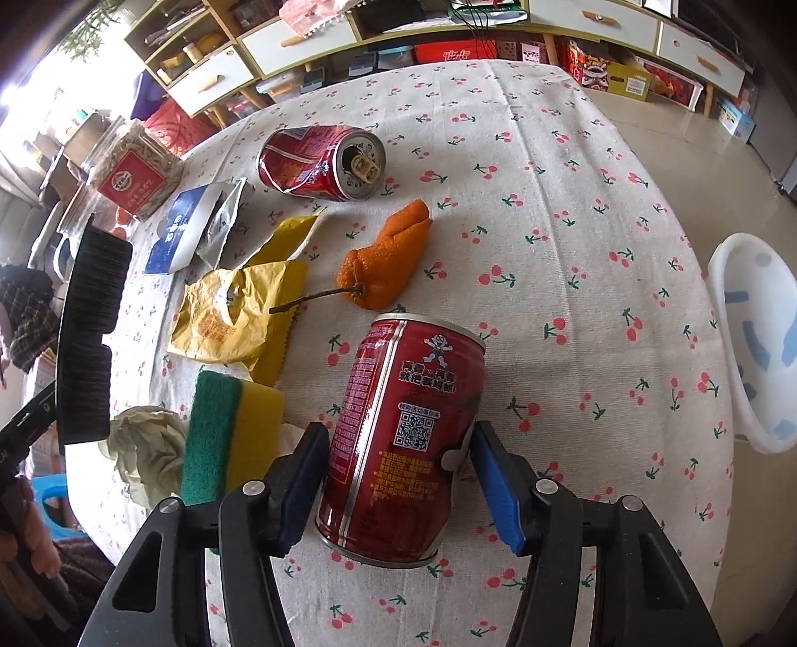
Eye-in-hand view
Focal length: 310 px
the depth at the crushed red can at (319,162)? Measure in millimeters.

163 millimeters

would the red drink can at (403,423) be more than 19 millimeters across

Yes

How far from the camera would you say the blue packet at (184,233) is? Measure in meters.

0.192 meters

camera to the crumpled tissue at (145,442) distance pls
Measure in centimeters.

13.5 centimeters

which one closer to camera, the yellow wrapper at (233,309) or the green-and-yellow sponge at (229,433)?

The green-and-yellow sponge

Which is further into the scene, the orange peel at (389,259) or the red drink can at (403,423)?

The orange peel

